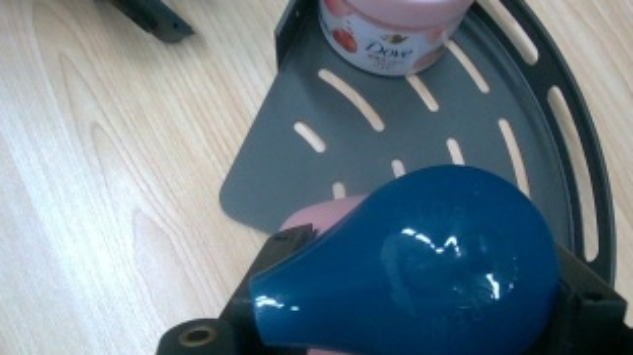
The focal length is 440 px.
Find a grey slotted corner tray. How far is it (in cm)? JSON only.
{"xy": [370, 110], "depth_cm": 28.2}
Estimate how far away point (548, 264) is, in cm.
7.7
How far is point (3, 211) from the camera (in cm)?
23.9
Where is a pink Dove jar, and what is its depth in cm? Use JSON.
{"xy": [390, 29], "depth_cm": 24.0}
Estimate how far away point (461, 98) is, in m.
0.29
